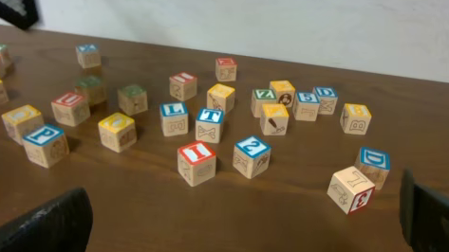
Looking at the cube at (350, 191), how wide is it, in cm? Close to 4.5 cm.
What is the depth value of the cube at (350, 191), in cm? I'd say 29.4 cm.
